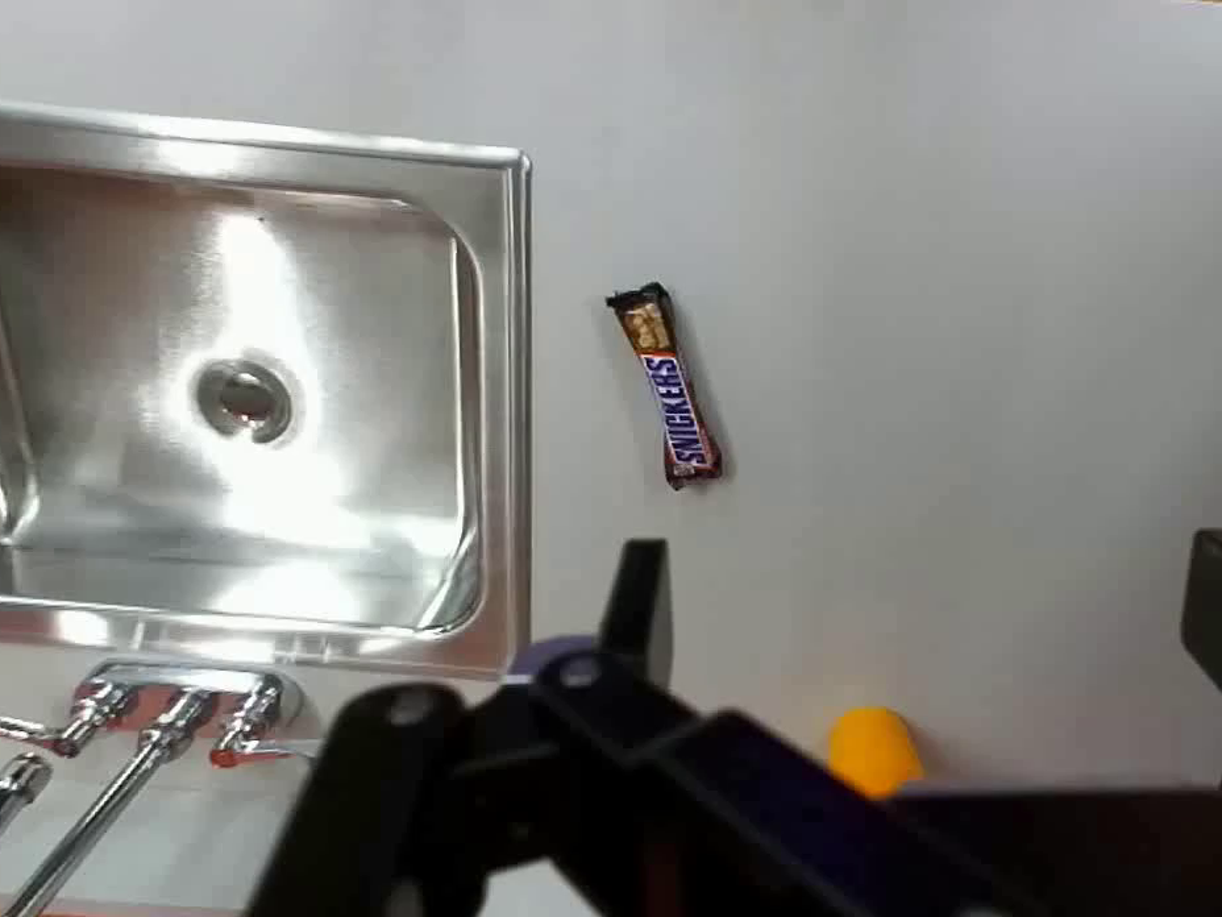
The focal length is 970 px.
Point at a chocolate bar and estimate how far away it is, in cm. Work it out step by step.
Pixel: (673, 397)
Edges: (635, 290), (700, 482)
Span in the image = sqrt((700 - 635)^2 + (482 - 290)^2) = 203 px
Real span ≈ 12.5 cm
Depth = focal length * real span / span in the image = 970 * 12.5 / 203 = 59.7 cm
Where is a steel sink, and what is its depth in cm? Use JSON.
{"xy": [225, 150], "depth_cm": 54.6}
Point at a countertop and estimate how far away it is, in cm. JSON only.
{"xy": [1015, 328], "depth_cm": 58.5}
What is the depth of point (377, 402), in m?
0.711
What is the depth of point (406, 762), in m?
0.100
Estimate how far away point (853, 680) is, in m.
0.698
